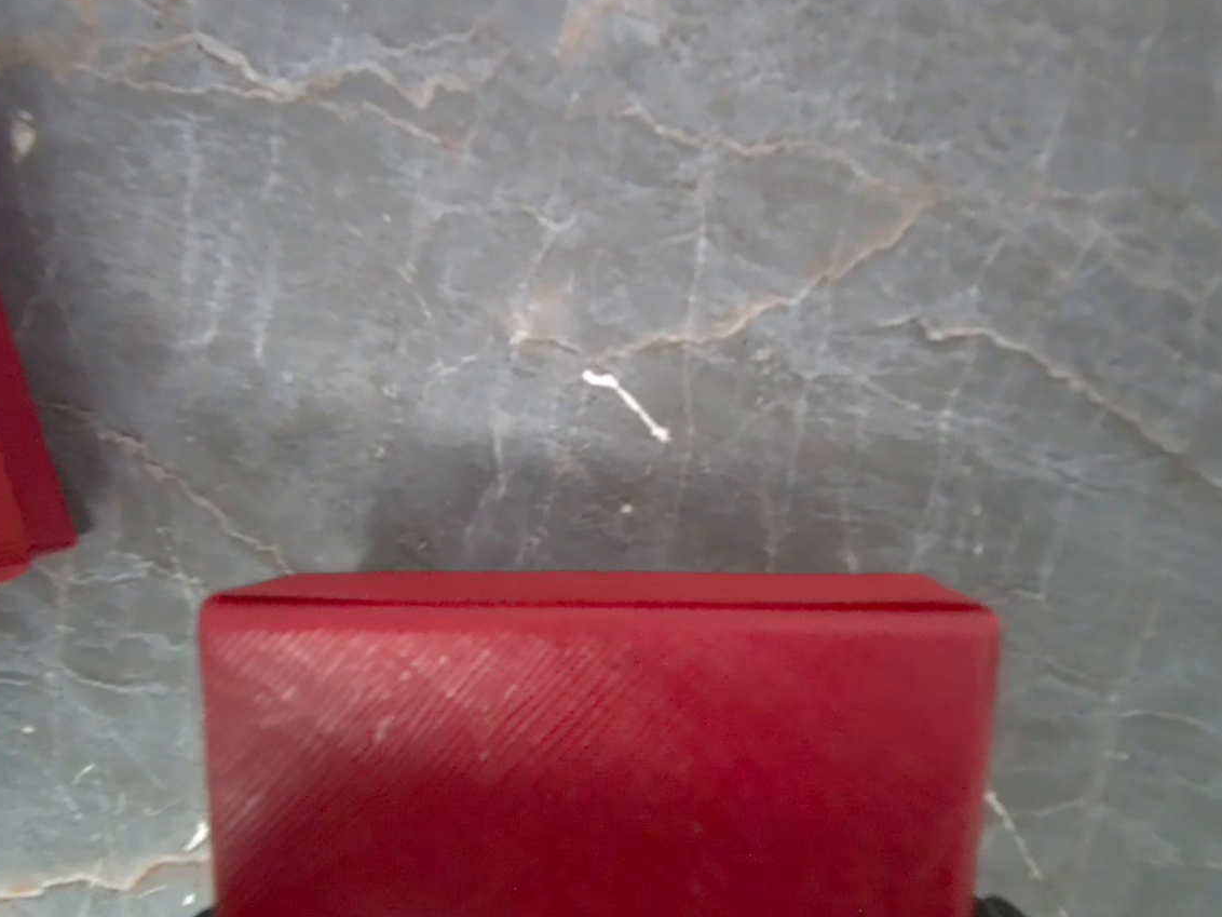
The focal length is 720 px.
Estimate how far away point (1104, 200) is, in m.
0.10
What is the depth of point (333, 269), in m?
0.11
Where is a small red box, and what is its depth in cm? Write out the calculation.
Position in the image: (599, 809)
Opposite edges: (217, 874), (973, 874)
Size in the image = 973 - 217 = 756 px
True size: about 7.9 cm
Depth = focal length * true size / size in the image = 720 * 7.9 / 756 = 7.5 cm
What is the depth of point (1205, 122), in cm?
10.1
